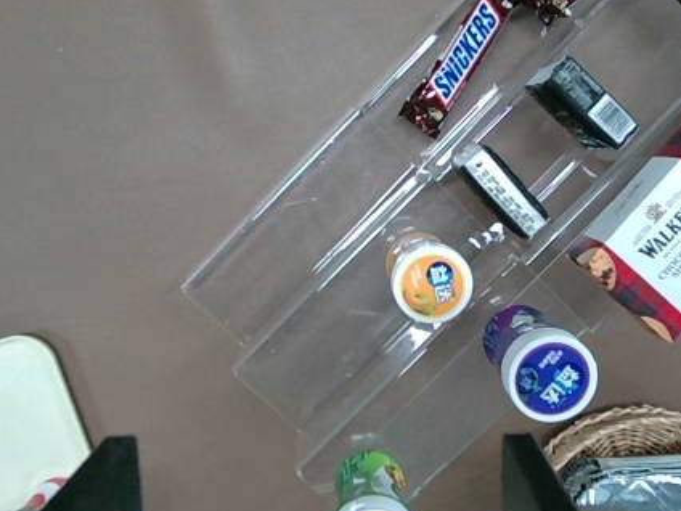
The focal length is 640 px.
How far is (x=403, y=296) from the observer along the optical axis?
0.388 m

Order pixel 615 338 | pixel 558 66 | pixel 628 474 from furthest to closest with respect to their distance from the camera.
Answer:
1. pixel 615 338
2. pixel 628 474
3. pixel 558 66

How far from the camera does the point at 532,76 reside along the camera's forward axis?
509mm

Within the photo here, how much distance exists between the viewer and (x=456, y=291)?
38.3cm

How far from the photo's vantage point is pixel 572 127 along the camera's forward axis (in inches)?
18.36

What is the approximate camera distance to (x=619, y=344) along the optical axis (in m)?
0.584

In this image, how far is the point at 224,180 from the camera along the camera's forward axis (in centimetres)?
56.4

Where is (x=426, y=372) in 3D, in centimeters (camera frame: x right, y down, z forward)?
(7.8, 10.6, 58.3)

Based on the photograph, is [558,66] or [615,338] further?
[615,338]

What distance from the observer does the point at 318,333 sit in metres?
0.579

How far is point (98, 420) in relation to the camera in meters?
0.607

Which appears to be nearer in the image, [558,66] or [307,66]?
[558,66]

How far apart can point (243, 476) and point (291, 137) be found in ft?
1.032

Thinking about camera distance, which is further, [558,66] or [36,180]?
[36,180]

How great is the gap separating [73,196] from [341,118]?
9.58 inches

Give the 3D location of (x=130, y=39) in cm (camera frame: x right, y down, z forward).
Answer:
(-17.9, -18.5, 54.6)

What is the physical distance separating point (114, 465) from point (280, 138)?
1.488 ft

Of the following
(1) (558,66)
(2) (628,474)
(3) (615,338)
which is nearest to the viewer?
(1) (558,66)

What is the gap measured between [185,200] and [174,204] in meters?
0.011

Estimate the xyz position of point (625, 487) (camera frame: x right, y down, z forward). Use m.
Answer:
(0.234, 0.190, 0.526)

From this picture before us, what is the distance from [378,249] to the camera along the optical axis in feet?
1.853

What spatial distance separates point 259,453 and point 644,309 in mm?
367

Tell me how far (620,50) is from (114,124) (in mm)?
447
